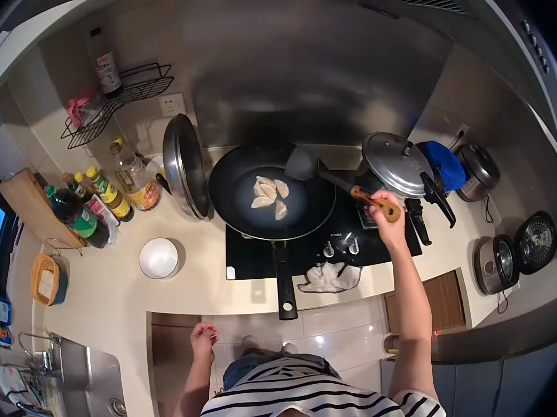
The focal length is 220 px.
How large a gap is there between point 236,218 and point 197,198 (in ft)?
0.752

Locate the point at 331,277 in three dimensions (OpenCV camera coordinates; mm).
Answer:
(160, 203, 598)

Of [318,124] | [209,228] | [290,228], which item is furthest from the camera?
[318,124]

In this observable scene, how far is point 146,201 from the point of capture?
0.629 m

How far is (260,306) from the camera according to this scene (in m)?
0.567

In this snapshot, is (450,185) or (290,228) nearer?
(290,228)

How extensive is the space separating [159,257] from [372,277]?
2.249 feet

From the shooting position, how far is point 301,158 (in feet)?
1.981

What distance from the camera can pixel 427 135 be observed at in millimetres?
764

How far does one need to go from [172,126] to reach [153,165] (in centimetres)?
37.1

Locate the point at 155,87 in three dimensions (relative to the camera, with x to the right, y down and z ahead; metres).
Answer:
(-0.334, -0.342, 0.455)

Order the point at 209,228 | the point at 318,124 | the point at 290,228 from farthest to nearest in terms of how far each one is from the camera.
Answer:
the point at 318,124 > the point at 209,228 > the point at 290,228

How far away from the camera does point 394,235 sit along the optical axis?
0.347m

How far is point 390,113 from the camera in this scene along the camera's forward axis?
841 mm

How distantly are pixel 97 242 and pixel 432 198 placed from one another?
1101mm

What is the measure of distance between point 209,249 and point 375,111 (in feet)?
2.959

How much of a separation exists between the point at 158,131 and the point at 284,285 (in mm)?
671

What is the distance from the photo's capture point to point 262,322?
1.219 m

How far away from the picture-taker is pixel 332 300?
22.97 inches

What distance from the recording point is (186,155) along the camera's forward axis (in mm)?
677

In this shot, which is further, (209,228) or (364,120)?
(364,120)

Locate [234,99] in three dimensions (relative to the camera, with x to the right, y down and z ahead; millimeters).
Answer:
(-182, -477, 830)
